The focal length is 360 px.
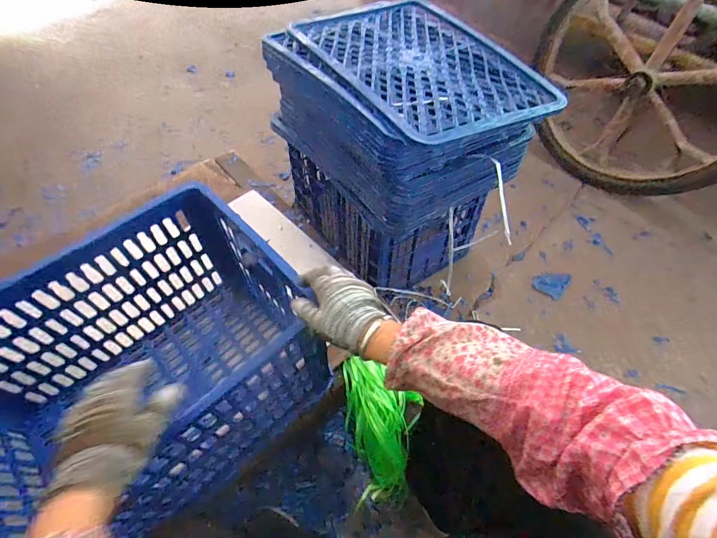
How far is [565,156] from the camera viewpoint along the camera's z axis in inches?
53.30

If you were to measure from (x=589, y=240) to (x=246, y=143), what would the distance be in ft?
4.088

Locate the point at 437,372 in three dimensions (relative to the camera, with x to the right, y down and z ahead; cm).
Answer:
(7.4, 9.8, 34.5)

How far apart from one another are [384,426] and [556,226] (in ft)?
2.799

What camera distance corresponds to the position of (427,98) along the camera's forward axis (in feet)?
2.135

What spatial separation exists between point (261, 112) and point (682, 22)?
1427mm

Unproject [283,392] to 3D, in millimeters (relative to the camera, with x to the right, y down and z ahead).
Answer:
(-141, 231, 676)

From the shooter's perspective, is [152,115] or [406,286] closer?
[406,286]

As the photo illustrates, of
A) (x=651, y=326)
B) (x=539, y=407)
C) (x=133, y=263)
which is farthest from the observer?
(x=651, y=326)

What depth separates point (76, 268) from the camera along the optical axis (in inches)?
22.65

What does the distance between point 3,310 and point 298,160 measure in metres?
0.710

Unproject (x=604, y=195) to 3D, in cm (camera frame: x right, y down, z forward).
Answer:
(85.3, -25.5, 127.4)

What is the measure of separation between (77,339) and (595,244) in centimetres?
130.9

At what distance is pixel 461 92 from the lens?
2.219ft

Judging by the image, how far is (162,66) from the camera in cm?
193.6

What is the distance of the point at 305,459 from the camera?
0.736 metres

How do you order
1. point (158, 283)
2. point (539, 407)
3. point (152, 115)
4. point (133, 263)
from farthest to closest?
point (152, 115) > point (158, 283) > point (133, 263) > point (539, 407)

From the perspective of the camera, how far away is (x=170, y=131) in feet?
4.881

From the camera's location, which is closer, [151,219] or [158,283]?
[151,219]

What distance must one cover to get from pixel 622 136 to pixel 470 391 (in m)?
1.275

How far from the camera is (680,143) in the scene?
1.122 metres

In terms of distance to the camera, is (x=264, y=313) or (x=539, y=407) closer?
(x=539, y=407)

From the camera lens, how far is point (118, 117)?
5.381 feet
